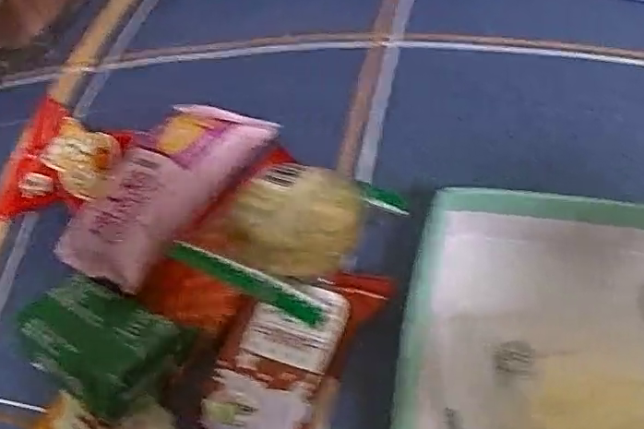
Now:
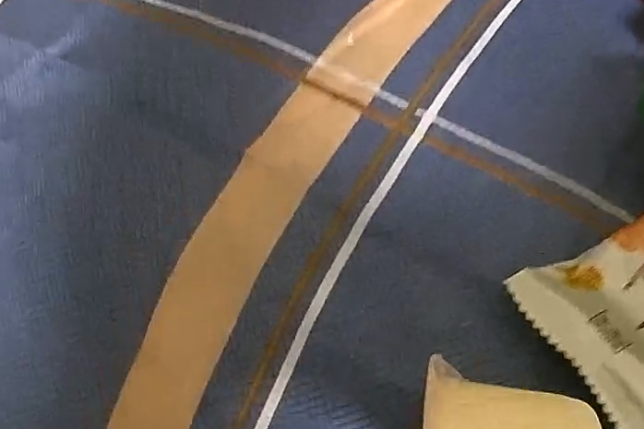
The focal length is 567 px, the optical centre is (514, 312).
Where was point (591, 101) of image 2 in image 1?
hidden
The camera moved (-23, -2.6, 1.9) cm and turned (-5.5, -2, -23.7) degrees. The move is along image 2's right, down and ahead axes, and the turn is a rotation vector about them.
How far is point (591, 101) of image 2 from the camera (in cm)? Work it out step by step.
Same point in image 1: hidden, so can't triangulate
Estimated depth ≈ 18.8 cm
